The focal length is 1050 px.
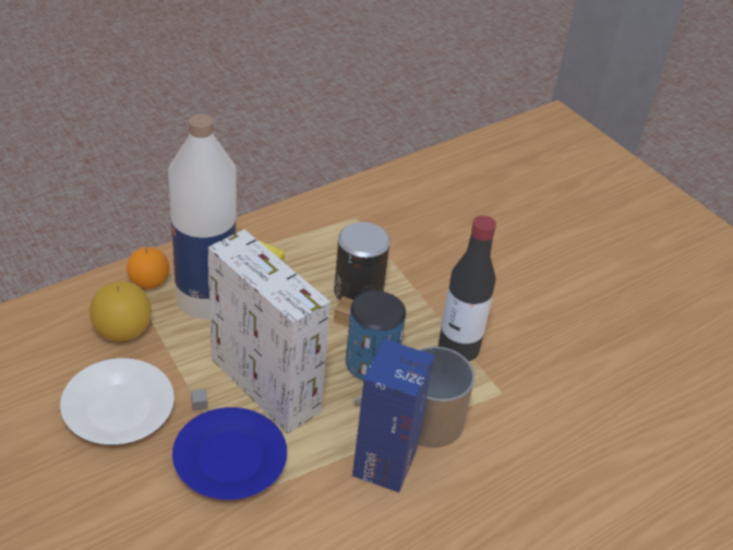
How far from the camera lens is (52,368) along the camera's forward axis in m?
1.406

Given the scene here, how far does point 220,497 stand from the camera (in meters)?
1.261

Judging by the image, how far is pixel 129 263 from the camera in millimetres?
1503

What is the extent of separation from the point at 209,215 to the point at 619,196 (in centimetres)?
75.9

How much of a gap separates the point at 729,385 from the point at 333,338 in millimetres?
558

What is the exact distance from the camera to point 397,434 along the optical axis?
4.047 ft

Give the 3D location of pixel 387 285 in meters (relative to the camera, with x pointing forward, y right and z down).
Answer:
(1.578, 0.032, 0.016)

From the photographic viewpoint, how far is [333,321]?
4.965 feet

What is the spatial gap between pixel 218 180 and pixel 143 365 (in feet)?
0.890

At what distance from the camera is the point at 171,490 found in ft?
4.199

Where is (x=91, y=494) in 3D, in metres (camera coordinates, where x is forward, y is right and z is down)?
(1.265, -0.334, 0.267)

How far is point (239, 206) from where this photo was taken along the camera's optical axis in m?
2.697

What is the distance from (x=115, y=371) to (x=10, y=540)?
0.270 m

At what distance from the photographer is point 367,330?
136.4 cm

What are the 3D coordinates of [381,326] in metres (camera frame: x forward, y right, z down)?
(1.360, 0.019, 0.067)

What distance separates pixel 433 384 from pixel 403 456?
0.575 ft

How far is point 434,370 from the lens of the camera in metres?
1.391
